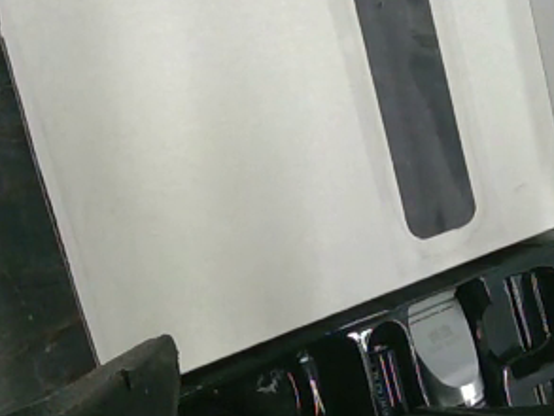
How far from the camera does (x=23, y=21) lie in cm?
26.1

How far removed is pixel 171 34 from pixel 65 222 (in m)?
0.080

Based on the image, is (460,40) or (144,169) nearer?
(144,169)

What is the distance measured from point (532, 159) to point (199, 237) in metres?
0.189

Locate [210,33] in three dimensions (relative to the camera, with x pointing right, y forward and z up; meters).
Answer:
(-0.024, 0.295, 0.067)

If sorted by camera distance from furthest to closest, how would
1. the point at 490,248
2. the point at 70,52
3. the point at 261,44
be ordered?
the point at 490,248 → the point at 261,44 → the point at 70,52

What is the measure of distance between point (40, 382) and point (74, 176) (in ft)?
0.325

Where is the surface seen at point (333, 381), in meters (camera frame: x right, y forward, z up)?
(0.025, 0.328, -0.077)

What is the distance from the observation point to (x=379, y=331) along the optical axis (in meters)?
0.335

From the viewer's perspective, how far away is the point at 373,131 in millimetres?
329

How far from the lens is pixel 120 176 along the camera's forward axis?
272 millimetres

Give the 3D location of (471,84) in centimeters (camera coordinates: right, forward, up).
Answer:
(9.6, 36.0, 6.1)

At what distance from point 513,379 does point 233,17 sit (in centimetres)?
22.7

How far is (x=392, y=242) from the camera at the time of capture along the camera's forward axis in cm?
32.8

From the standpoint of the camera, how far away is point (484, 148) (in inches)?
14.21

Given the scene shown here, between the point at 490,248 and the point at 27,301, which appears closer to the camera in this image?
the point at 27,301

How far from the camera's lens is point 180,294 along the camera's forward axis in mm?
279

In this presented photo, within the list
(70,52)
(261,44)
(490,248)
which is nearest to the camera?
(70,52)

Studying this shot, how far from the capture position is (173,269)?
0.915ft

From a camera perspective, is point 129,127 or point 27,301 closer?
point 129,127

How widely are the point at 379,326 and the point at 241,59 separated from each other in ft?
0.433

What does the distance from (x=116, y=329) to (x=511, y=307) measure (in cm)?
21.4

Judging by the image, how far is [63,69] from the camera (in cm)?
26.6
